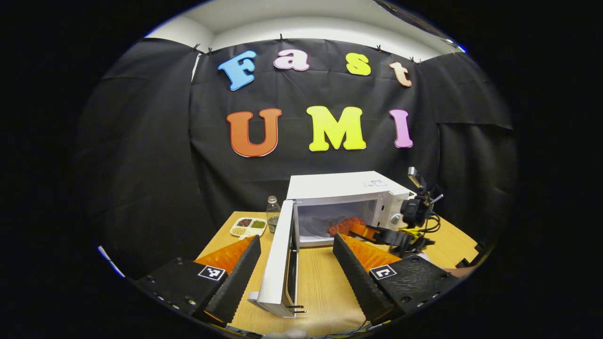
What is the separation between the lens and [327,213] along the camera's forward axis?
0.654 metres

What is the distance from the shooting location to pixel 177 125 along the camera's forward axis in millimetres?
609

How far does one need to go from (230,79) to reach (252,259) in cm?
102.8

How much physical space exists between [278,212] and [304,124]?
0.570 metres

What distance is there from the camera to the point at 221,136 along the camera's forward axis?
75.6 centimetres

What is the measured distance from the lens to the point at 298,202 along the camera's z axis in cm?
41.8

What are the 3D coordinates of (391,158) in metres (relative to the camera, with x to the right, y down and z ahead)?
(0.594, -0.099, 0.847)

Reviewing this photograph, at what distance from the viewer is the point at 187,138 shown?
0.685 m

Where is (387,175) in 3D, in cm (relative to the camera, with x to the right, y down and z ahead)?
(57.6, 2.6, 87.6)

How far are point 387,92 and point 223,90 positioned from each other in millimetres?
1080

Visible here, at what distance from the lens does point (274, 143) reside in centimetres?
80.8

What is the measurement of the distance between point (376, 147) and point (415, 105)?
1.805 ft

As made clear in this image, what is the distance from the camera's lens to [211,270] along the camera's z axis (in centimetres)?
6.4

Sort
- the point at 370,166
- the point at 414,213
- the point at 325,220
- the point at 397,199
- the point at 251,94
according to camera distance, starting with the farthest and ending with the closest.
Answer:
the point at 370,166 → the point at 251,94 → the point at 325,220 → the point at 397,199 → the point at 414,213

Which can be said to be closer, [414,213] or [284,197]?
[414,213]

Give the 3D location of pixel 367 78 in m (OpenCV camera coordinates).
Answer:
(0.460, -0.726, 0.771)

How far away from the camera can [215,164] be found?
30.15 inches

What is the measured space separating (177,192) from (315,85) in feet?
3.541

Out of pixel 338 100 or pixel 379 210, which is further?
pixel 338 100

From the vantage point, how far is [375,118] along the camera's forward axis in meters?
0.827

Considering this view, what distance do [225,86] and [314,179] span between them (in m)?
0.825

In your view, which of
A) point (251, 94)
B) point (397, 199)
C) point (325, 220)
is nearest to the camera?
point (397, 199)

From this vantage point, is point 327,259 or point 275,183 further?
point 275,183
